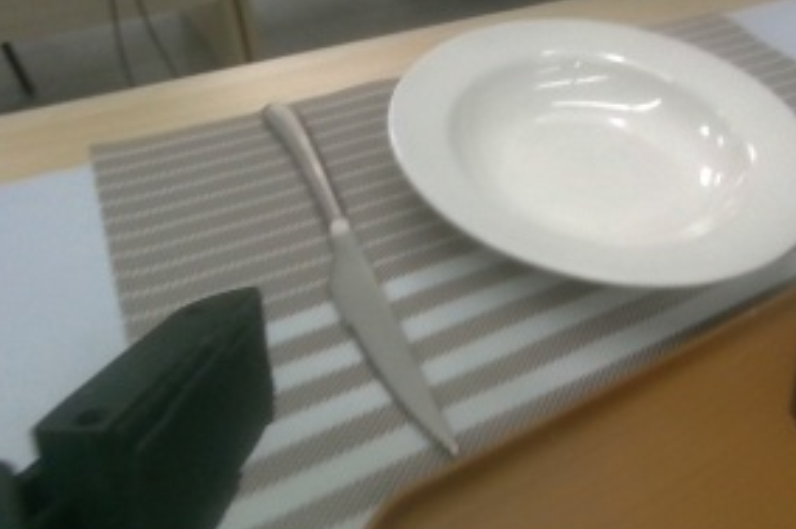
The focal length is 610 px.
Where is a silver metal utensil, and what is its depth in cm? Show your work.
Position in the image: (355, 285)
Opposite edges: (333, 293), (374, 273)
Apparent size = √((374 - 333)² + (293 - 273)²) = 46 px
Physical size ≈ 1.9 cm
Depth = focal length · physical size / apparent size = 610 · 1.9 / 46 = 25.2 cm
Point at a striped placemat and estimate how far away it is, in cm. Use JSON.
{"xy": [524, 336], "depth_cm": 25.6}
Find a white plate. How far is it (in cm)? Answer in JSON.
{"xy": [594, 144], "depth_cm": 33.5}
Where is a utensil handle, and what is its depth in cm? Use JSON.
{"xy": [279, 116], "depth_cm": 33.6}
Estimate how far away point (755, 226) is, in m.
0.271
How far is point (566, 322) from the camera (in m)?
0.261
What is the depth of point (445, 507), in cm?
20.1
